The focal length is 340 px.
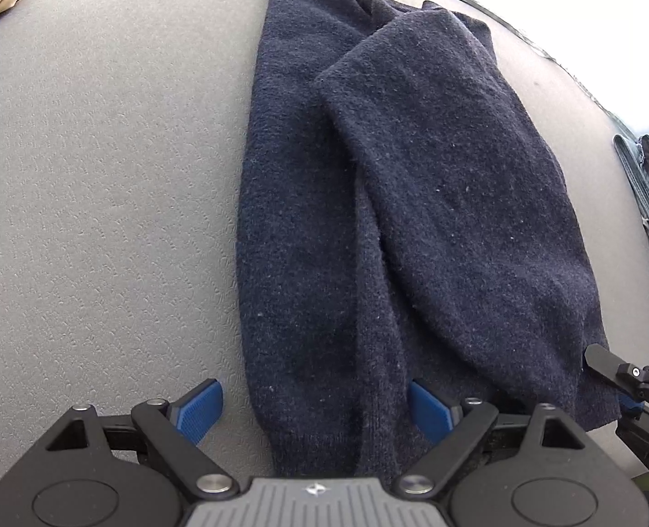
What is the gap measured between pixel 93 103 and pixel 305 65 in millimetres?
138

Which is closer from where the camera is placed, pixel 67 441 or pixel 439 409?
pixel 67 441

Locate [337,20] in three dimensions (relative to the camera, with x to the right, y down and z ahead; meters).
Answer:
(0.012, -0.209, 0.237)

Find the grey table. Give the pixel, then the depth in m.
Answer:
(86, 200), 0.143 m

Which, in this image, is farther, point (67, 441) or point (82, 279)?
point (82, 279)

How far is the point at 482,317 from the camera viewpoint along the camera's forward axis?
0.14 metres

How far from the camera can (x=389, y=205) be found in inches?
5.41

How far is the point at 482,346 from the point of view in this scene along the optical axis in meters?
0.14

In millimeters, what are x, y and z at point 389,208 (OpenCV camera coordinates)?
(27, -23, 137)

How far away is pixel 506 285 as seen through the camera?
0.15m

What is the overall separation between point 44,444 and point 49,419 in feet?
0.24

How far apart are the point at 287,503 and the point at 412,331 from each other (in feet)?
0.35

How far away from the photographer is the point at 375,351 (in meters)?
0.12

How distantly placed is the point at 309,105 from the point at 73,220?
139 mm

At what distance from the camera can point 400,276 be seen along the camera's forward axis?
0.454ft

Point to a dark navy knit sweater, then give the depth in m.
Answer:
(384, 200), 0.138 m

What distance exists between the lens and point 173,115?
17.5 centimetres

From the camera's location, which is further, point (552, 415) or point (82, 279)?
point (82, 279)

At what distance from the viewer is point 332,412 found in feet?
0.41
